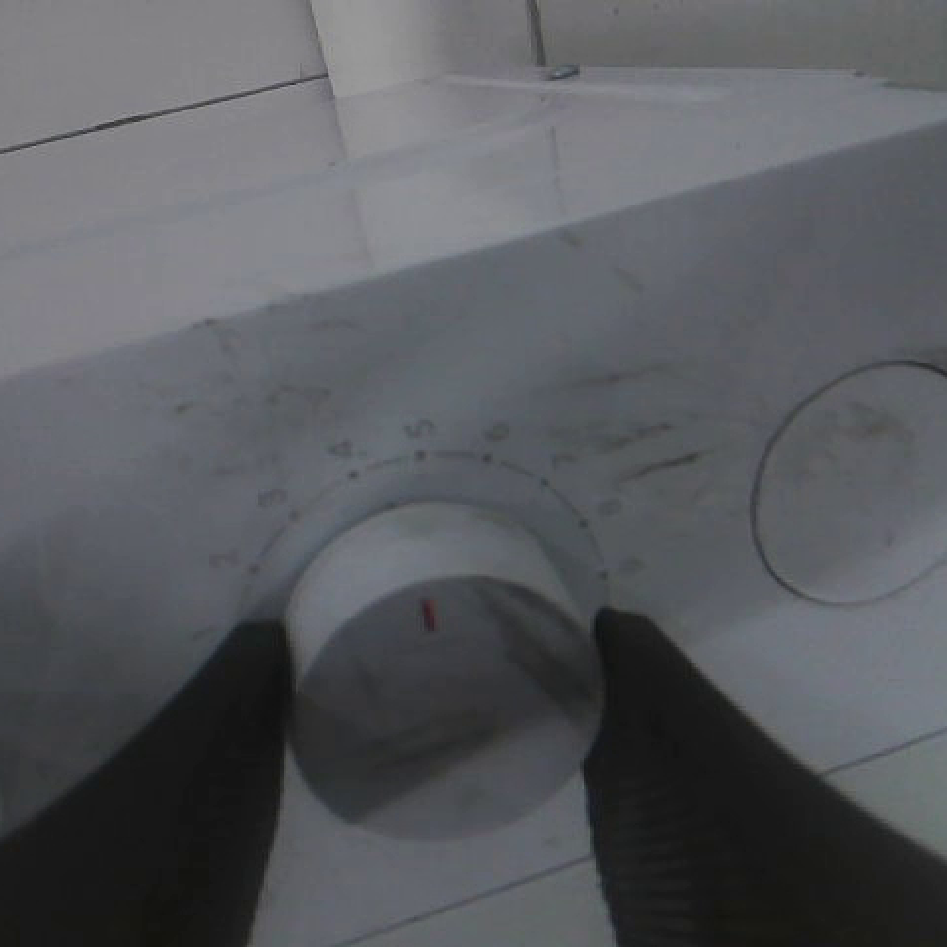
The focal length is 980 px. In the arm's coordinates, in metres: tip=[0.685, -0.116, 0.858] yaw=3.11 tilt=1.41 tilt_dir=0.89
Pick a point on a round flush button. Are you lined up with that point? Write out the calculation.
Round flush button: pixel (874, 484)
Spot straight below the gripper: (431, 690)
Error right in the image ≈ -0.011 m (measured in the arm's xy plane; from this camera angle, the point appears right of the landing spot)
Error up in the image ≈ -0.006 m (measured in the arm's xy plane; from this camera angle, the point appears above the landing spot)
Image right, in the arm's axes = (cos(yaw), sin(yaw)) = (cos(3.11), sin(3.11)) = (-1.000, 0.032)
Image up, in the arm's axes = (-sin(yaw), cos(yaw)) = (-0.032, -1.000)
Move = error right × image right + error up × image up = -0.011 × (-1.000, 0.032) + (-0.006) × (-0.032, -1.000) = (0.011, 0.006) m
Goal = tip + move = (0.685, -0.116) + (0.011, 0.006) = (0.696, -0.110) m
Distance to move = √(0.011² + 0.006²) = 0.013 m
Lined up (within 0.02 m)? 0.013 < 0.02, so yes
